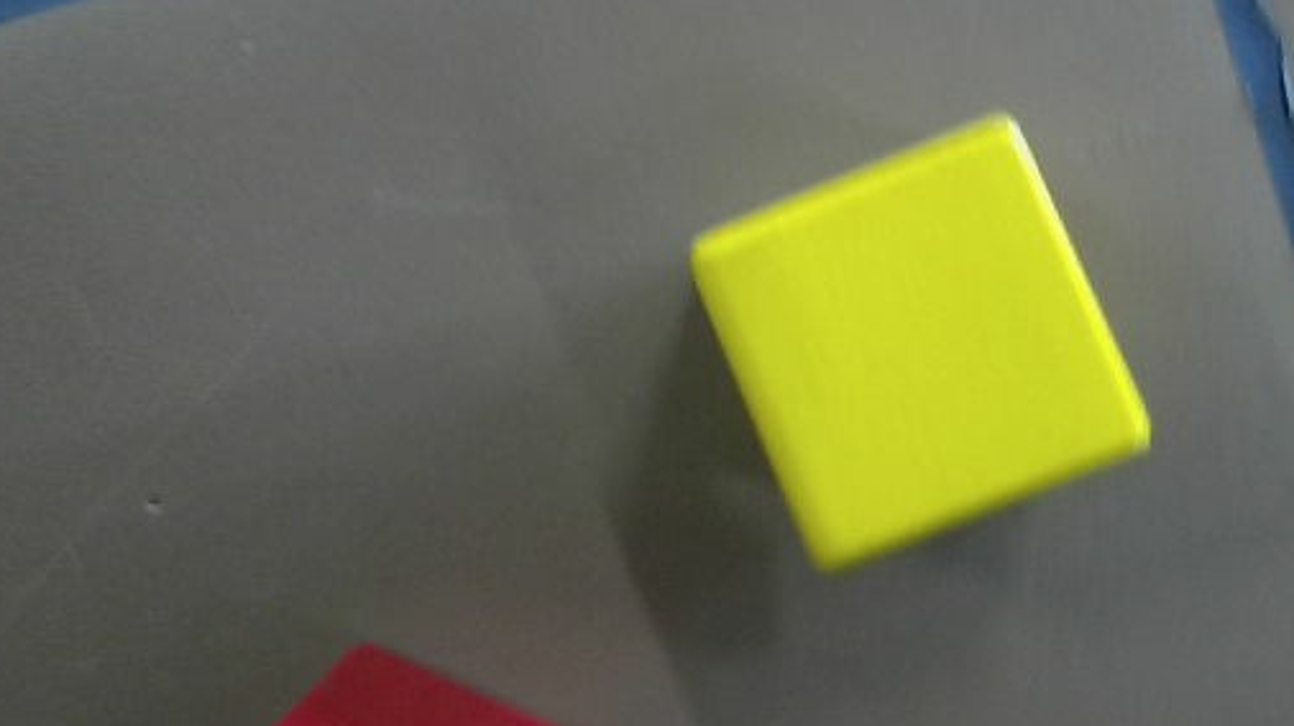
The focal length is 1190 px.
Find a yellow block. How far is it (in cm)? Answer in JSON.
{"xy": [932, 374], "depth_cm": 16.0}
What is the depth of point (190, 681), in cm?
21.1
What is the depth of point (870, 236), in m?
0.161
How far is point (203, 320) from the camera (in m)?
0.212
